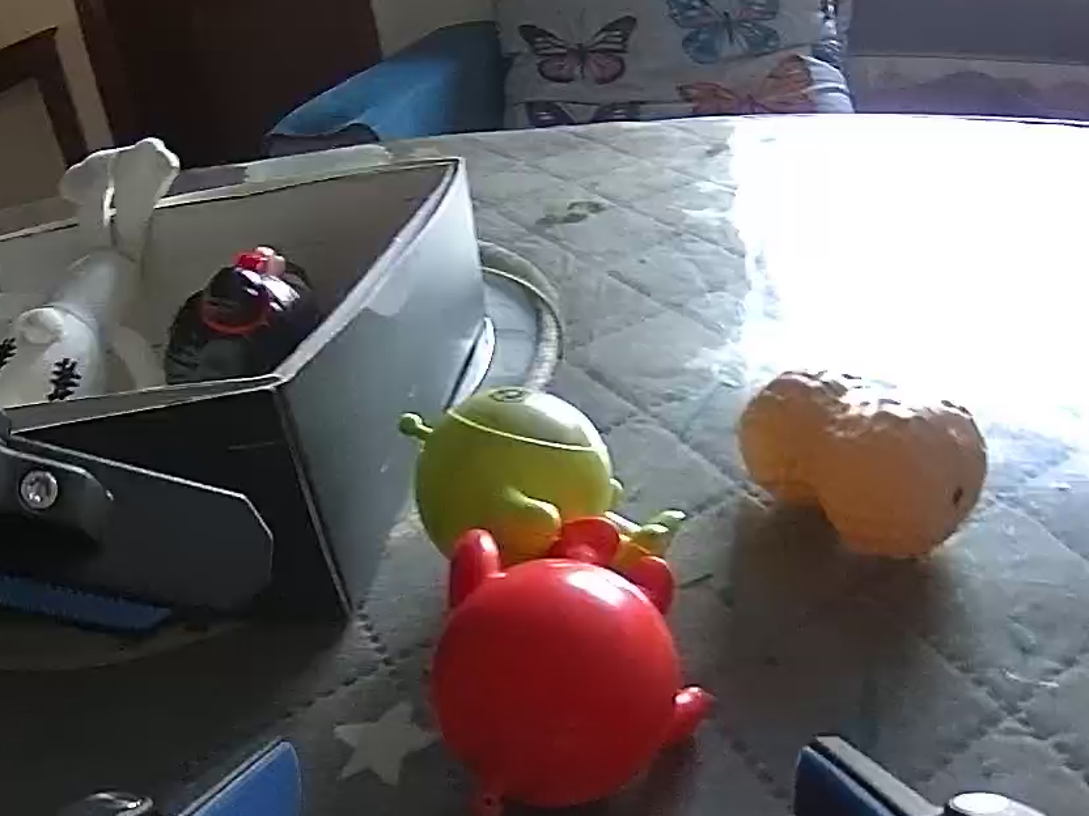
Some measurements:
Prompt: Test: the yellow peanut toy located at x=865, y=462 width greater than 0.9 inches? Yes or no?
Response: yes

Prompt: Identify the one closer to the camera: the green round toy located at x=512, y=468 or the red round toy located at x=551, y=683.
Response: the red round toy

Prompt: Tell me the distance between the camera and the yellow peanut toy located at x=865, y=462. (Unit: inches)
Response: ~8.8 inches

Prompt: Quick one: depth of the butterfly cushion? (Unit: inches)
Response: ~58.2 inches

